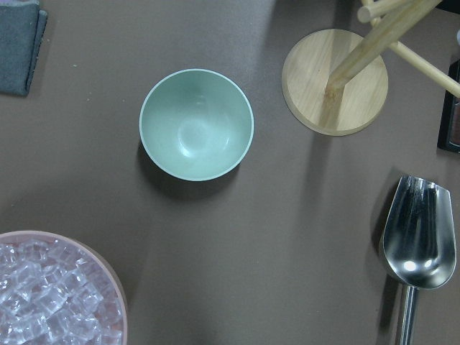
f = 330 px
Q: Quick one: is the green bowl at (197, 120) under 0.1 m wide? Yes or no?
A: no
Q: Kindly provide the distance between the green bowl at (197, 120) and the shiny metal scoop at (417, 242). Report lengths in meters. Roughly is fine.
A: 0.33 m
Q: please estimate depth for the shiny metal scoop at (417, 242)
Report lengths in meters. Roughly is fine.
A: 0.43 m
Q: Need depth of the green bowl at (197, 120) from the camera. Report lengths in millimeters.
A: 438 mm
